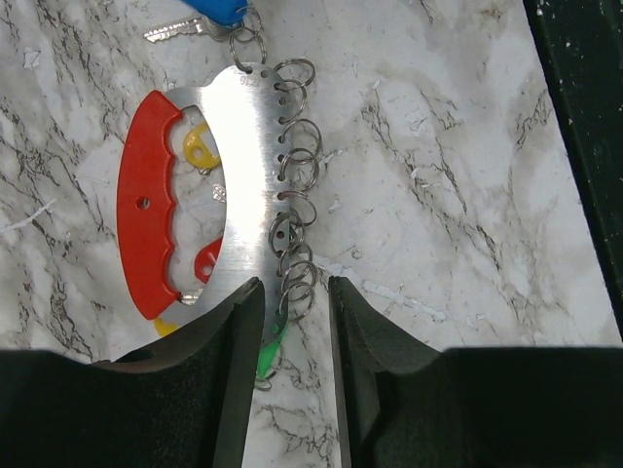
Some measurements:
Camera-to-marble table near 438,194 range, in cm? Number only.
22.3
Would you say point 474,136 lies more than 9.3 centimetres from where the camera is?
yes
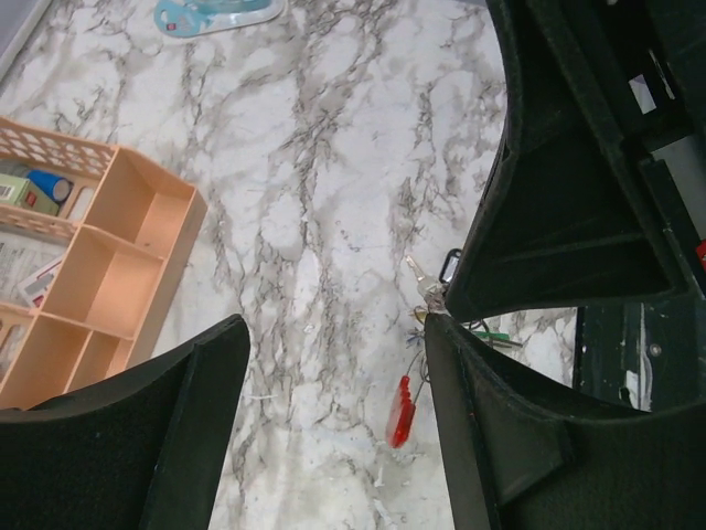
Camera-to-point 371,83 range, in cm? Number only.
54.3
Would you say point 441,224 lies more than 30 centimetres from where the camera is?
yes
